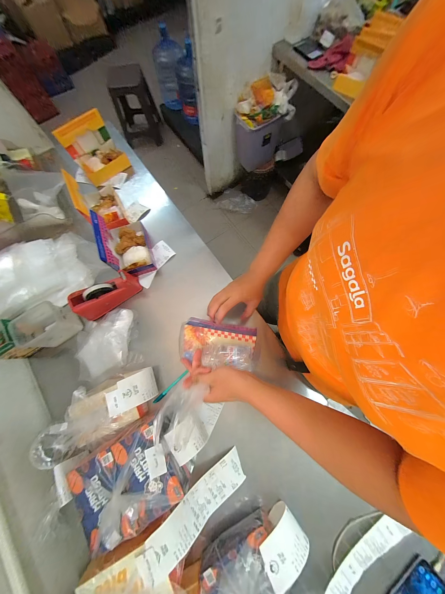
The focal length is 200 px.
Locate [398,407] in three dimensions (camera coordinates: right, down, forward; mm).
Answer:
(174, 110, 196)

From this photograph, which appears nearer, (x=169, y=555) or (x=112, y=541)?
(x=112, y=541)

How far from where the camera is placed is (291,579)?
0.40m

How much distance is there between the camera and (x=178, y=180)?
1.83 m

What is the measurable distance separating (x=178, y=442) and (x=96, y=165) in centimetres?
100.7

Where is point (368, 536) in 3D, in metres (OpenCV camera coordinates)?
(0.370, 0.604, 0.499)

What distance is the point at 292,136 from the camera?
1362mm

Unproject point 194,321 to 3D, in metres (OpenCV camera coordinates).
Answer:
(-0.072, 0.061, 0.506)

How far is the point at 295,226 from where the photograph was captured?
44.3 cm

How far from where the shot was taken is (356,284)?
0.737ft

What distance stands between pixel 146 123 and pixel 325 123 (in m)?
1.68

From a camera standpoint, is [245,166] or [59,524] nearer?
[59,524]

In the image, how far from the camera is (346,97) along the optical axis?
98.3 centimetres

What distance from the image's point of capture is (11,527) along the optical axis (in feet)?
1.29

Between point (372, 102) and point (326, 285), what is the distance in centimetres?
19.9

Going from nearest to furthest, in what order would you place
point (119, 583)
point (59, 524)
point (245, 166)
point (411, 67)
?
point (411, 67)
point (119, 583)
point (59, 524)
point (245, 166)

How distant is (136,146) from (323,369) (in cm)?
243.5

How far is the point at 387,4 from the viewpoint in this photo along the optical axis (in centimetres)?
96.3

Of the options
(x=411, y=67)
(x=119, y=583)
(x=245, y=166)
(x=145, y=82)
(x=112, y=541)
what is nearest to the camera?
(x=411, y=67)

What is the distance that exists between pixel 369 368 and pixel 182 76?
2.20m

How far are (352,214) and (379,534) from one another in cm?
77.8

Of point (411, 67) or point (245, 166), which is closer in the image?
point (411, 67)

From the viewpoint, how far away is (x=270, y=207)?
67.12 inches
